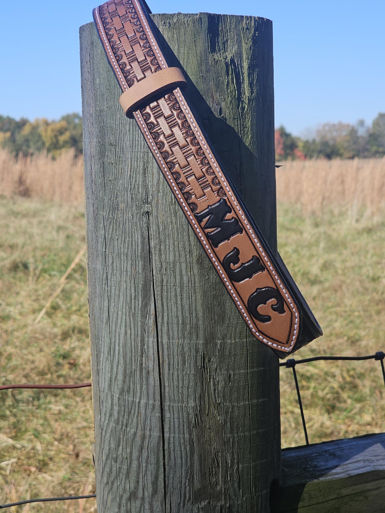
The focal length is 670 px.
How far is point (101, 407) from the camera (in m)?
0.519
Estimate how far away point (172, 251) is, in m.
0.476
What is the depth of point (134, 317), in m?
0.490
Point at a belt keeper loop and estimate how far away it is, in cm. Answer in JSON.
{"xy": [151, 88], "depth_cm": 45.1}
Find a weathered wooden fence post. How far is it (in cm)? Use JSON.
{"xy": [173, 290], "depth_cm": 47.8}
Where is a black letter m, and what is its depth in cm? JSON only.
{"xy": [219, 222], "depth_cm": 45.6}
